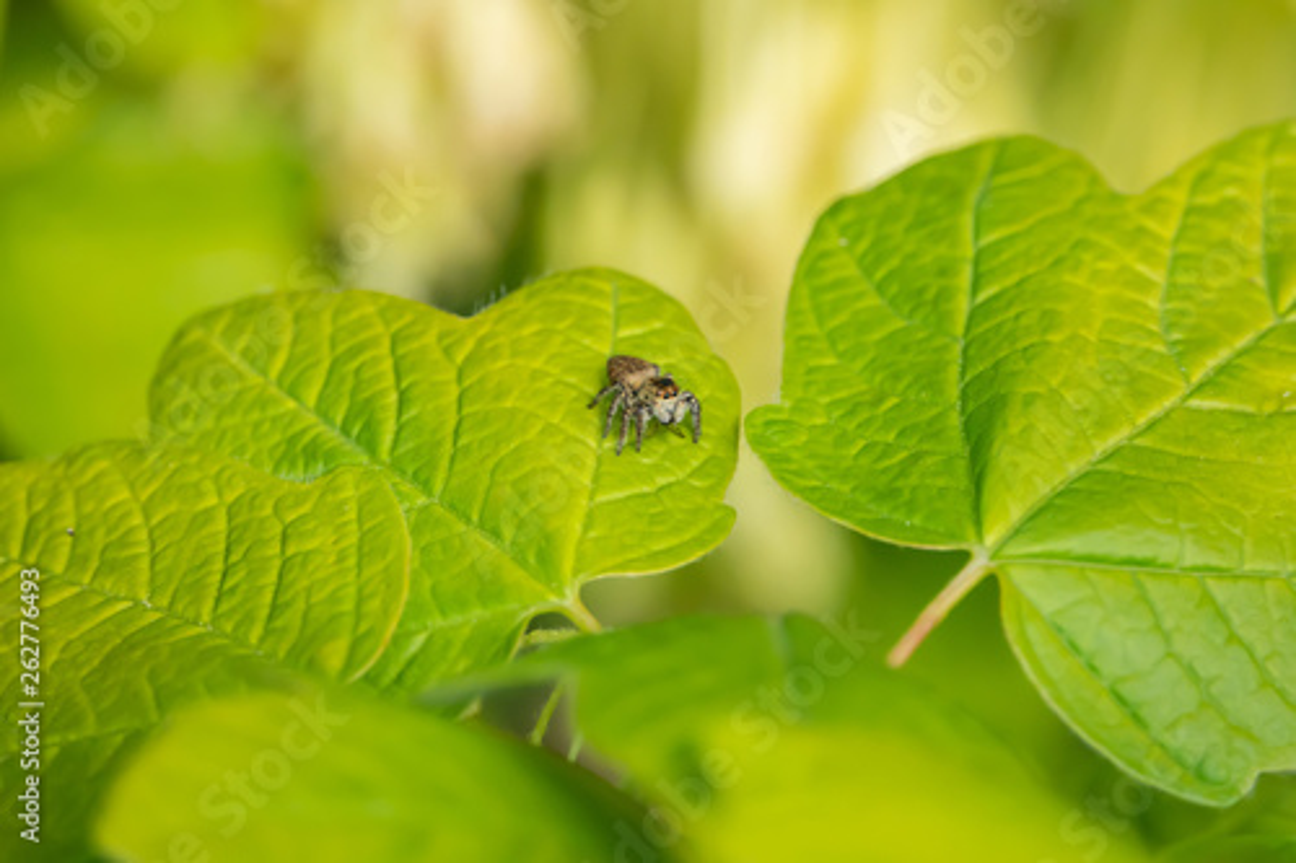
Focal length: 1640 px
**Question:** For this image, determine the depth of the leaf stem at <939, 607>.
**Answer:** 10.9 centimeters

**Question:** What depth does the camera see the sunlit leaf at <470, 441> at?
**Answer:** 11.7 centimeters

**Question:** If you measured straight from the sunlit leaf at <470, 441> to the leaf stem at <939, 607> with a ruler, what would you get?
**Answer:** 3.5 centimeters

